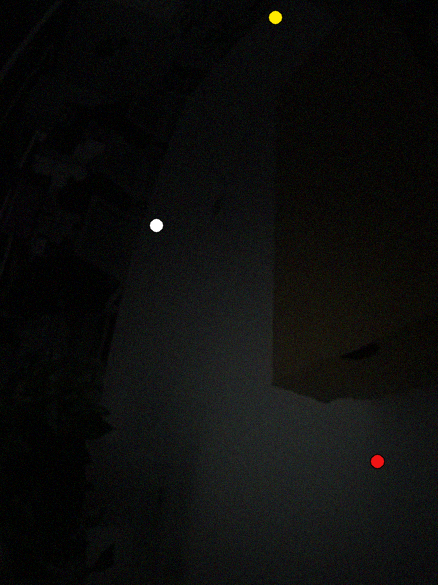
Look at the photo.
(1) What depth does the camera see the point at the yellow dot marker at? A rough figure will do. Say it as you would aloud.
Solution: thirty-two inches
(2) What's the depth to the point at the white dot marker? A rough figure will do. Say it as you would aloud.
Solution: forty inches
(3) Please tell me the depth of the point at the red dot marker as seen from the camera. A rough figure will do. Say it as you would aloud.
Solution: ten inches
